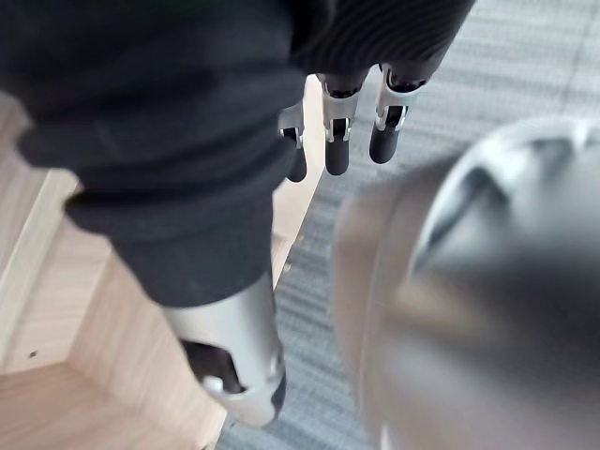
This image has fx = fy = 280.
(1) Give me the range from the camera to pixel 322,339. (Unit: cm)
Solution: 54.0
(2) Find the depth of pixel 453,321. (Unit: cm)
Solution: 7.8
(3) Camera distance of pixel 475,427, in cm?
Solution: 6.9
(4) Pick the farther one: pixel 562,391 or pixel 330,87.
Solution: pixel 330,87
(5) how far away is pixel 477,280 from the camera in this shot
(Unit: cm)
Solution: 8.1
